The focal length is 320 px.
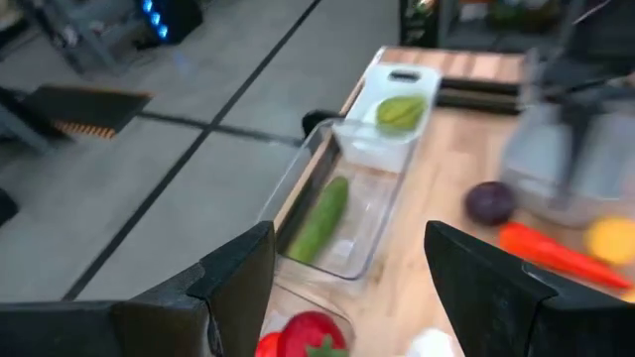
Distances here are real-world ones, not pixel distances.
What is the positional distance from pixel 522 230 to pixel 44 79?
4.214m

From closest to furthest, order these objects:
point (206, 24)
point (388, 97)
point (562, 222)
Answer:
1. point (562, 222)
2. point (388, 97)
3. point (206, 24)

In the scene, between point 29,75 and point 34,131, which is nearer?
point 34,131

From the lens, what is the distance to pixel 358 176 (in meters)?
0.557

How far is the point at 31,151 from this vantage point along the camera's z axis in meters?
2.401

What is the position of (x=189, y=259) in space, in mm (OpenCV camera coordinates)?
(-631, 371, 1535)

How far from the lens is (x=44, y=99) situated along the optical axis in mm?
2902

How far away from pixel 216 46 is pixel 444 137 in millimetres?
2881

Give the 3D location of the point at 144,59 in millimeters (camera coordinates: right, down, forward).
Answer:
(-1692, -1181, 3057)

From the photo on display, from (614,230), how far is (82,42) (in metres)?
4.039

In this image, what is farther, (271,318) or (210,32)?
(210,32)

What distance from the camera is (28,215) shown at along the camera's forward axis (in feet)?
6.434

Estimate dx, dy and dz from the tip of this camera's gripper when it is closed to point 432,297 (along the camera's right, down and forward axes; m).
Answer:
(0.132, 0.129, 0.299)

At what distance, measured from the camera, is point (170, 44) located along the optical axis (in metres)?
3.159

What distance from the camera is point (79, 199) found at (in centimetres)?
196.4

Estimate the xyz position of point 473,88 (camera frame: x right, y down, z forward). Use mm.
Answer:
(298, -181, 621)

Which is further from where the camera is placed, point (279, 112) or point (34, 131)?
point (34, 131)

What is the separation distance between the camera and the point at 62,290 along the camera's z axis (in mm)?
1568

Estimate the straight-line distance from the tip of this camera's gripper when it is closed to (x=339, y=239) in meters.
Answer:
0.384

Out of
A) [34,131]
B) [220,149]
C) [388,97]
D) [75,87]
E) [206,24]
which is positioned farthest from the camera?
[206,24]

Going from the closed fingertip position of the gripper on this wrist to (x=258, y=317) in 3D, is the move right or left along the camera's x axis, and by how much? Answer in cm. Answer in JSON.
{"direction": "left", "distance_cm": 2.7}

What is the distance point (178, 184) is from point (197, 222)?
34.8cm

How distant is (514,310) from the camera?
0.064 m

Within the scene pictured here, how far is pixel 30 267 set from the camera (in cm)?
170.0

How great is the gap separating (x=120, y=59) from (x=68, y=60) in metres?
0.465

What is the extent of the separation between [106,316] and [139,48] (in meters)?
3.939

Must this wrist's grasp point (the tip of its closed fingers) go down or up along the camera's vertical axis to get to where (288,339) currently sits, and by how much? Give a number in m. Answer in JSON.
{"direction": "down", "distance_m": 0.129}
